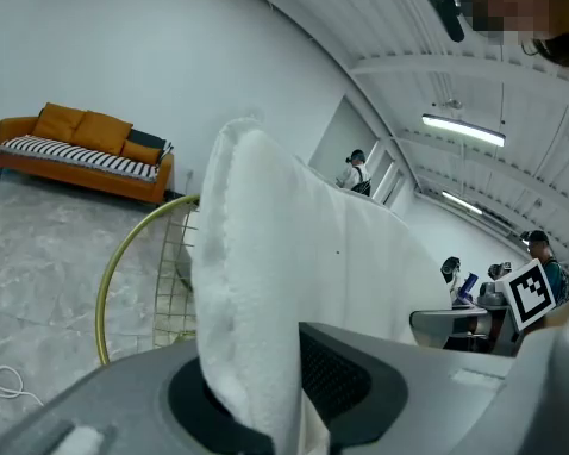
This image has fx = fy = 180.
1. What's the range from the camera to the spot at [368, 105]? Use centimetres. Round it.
278 cm.
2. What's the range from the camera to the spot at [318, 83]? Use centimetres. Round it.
217 cm.
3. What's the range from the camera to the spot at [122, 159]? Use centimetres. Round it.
127 cm.
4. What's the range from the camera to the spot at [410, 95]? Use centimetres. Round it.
212 cm.
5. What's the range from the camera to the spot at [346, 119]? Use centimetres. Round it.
275 cm.
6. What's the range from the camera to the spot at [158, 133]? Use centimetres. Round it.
160 cm.
